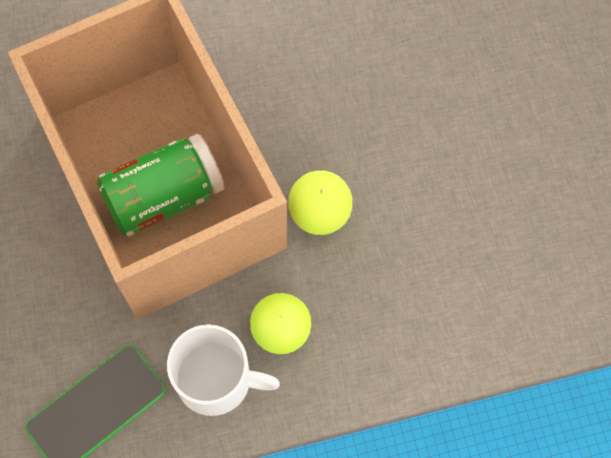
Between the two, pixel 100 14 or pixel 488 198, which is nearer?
pixel 100 14

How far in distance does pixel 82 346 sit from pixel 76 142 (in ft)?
0.860

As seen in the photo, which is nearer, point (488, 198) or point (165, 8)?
point (165, 8)

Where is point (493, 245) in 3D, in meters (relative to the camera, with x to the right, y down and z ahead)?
(0.232, 0.021, 1.283)

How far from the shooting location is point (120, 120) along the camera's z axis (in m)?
1.323

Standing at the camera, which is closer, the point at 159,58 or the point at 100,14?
the point at 100,14

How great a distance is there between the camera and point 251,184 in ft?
4.037

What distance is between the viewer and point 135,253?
1.268 m

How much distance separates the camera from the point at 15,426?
1.204 m

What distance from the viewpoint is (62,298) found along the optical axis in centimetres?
125.2

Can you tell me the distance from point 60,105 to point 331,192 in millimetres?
365

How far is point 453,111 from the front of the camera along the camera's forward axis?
1339 mm

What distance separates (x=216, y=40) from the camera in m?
1.364

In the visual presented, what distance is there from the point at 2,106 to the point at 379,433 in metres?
0.906

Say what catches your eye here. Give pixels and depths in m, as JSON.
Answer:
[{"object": "jar", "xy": [160, 184], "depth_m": 1.213}]

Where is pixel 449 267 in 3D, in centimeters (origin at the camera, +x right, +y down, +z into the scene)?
(17.6, 4.7, 127.3)

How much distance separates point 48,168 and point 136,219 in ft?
0.541

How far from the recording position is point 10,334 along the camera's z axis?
1.237 metres
